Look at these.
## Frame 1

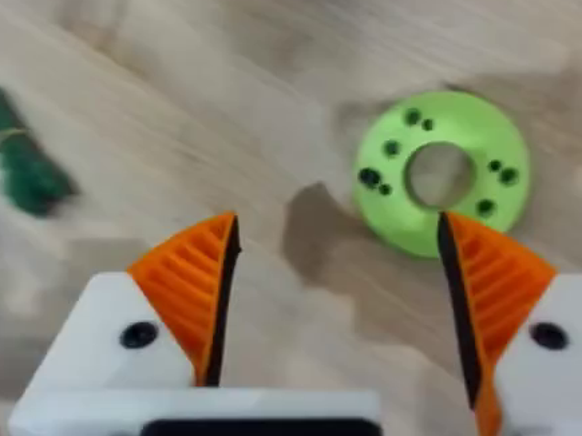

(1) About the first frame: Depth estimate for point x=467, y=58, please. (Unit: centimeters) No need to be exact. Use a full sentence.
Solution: Point x=467, y=58 sits 25 cm from the camera.
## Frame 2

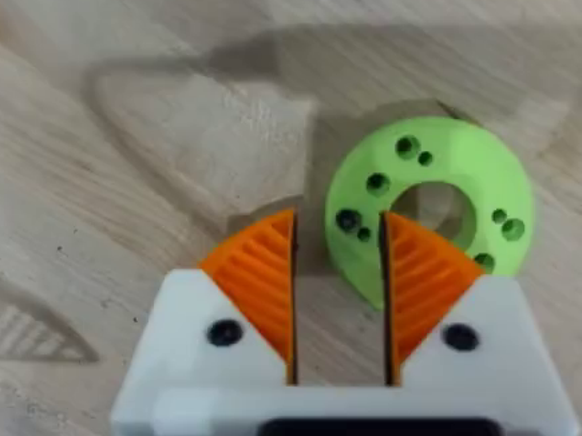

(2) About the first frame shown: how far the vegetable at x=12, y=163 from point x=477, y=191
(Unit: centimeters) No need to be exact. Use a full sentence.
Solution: Measured point to point, the vegetable at x=12, y=163 and point x=477, y=191 are 28 cm apart.
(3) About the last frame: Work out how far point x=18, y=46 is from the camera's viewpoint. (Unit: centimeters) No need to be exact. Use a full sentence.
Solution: Relative to the camera, point x=18, y=46 sits at a depth of 21 cm.
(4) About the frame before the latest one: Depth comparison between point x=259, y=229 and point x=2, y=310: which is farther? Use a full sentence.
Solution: Of point x=259, y=229 and point x=2, y=310, the more distant from the viewpoint is point x=2, y=310.
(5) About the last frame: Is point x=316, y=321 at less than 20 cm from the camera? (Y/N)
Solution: N
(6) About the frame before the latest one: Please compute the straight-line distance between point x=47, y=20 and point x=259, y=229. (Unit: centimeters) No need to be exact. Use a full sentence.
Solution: Point x=259, y=229 lies at a distance from point x=47, y=20 of about 20 cm.
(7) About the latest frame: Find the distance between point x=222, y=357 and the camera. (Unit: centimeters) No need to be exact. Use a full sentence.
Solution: The camera's distance to point x=222, y=357 comes out to 14 cm.
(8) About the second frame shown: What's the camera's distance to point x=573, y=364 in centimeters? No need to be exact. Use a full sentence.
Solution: From where the picture was taken, point x=573, y=364 is about 24 cm away.
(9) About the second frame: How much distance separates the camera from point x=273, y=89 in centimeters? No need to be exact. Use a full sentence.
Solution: Seen from the camera, point x=273, y=89 lies at a depth of 21 cm.
